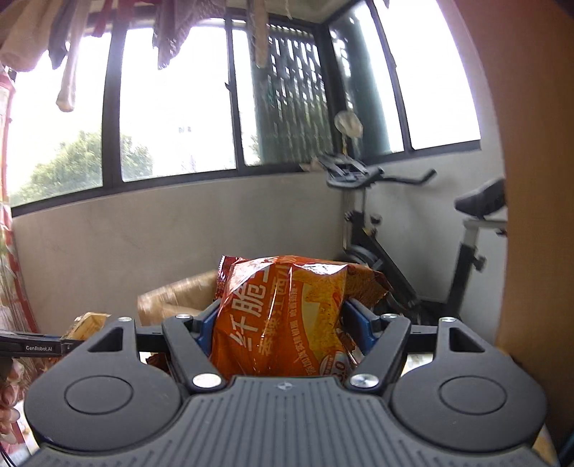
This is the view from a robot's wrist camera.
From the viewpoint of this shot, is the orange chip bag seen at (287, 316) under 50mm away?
No
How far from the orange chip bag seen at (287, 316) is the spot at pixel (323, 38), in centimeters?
Approximately 232.4cm
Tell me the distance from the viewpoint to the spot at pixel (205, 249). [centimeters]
Approximately 129.6cm
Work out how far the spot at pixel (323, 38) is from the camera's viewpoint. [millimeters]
Approximately 1716mm
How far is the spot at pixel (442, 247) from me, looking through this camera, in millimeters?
Approximately 1103mm
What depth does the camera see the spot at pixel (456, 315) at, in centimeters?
Approximately 82.1cm
